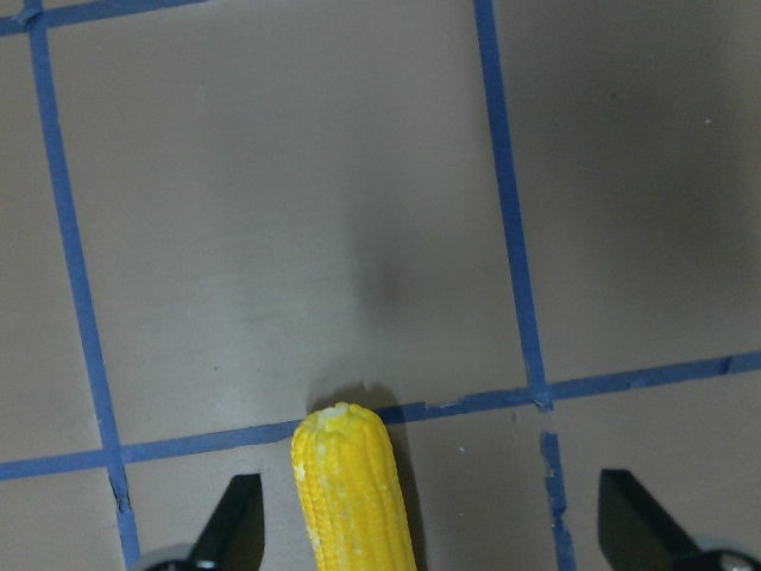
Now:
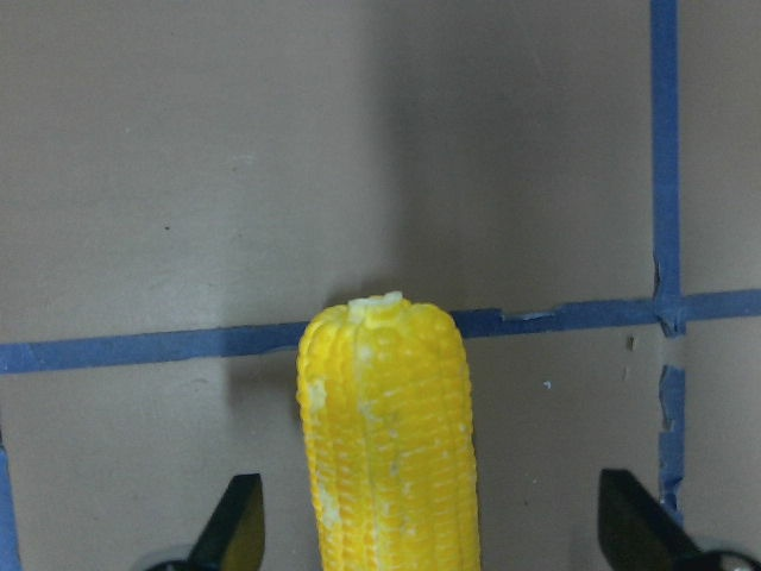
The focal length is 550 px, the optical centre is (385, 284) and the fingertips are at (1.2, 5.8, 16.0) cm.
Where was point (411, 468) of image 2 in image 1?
[354, 513]
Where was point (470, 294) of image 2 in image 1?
[404, 393]
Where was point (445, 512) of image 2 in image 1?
[379, 538]
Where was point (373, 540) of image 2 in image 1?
[338, 556]
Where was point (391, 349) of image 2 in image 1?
[336, 444]
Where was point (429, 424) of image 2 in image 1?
[362, 487]
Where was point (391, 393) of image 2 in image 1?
[337, 470]
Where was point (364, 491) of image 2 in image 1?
[329, 528]
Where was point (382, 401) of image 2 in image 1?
[333, 475]
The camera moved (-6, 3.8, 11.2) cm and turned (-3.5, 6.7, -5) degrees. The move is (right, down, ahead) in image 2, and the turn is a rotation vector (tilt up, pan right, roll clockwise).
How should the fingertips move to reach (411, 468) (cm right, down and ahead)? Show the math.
In image 1: (354, 513)
Lens distortion: small
With the camera's turn undone = (354, 513) rotated by (3.5, -6.7, 5) degrees = (272, 471)
Parallax in x = 272 - 411 = -139 px
Pixels from centre = 272 - 385 = -113 px
Depth = (focal length * move right - pixels from centre * move ahead) / parallax = (550 * (-6) - (-113) * 11.2) / (-139) = (-3300 - (-1265.6)) / (-139) = -2034.4 / (-139) = 14.6 cm
Right of the camera = (x - centre x) * depth / focal length = (411 - 385) * 14.6 / 550 = 0.7 cm
Down from the camera = (y - centre y) * depth / focal length = (468 - 284) * 14.6 / 550 = 4.9 cm
From the fingertips = (right, down, depth) - fingertips = (0.7, 4.9, 14.6) - (1.2, 5.8, 16.0) = (-0.5, -0.9, -1.4) cm
Between the fingers? maybe
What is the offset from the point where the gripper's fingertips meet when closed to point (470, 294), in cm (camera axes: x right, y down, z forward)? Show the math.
In image 1: (404, 393)
Lens distortion: small
With the camera's turn undone = (404, 393) rotated by (3.5, -6.7, 5) degrees = (332, 357)
Parallax in x = 332 - 470 = -138 px
Pixels from centre = 332 - 385 = -53 px
Depth = (focal length * move right - pixels from centre * move ahead) / parallax = (550 * (-6) - (-53) * 11.2) / (-138) = (-3300 - (-593.6)) / (-138) = -2706.4 / (-138) = 19.6 cm
Right of the camera = (x - centre x) * depth / focal length = (470 - 385) * 19.6 / 550 = 3.0 cm
Down from the camera = (y - centre y) * depth / focal length = (294 - 284) * 19.6 / 550 = 0.4 cm
From the fingertips = (right, down, depth) - fingertips = (3.0, 0.4, 19.6) - (1.2, 5.8, 16.0) = (1.8, -5.4, 3.6) cm
Between the fingers? no
